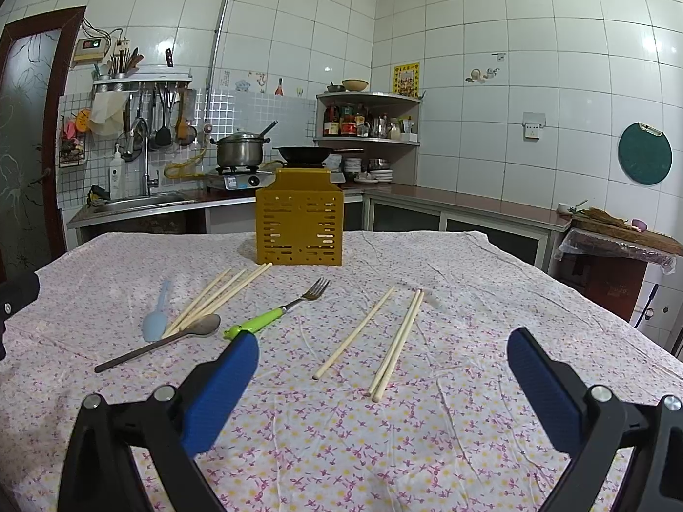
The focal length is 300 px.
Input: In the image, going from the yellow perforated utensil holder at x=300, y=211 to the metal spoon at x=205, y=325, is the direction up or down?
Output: Down.
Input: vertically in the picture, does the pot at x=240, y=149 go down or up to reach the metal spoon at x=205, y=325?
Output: Down.
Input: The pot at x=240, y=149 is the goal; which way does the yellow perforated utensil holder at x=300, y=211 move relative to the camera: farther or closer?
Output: Farther.
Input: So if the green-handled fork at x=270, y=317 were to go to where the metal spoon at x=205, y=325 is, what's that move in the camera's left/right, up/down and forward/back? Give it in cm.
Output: Left 6.8 centimeters; down 0.6 centimeters; back 4.1 centimeters.
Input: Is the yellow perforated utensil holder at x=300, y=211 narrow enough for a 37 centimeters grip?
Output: Yes.
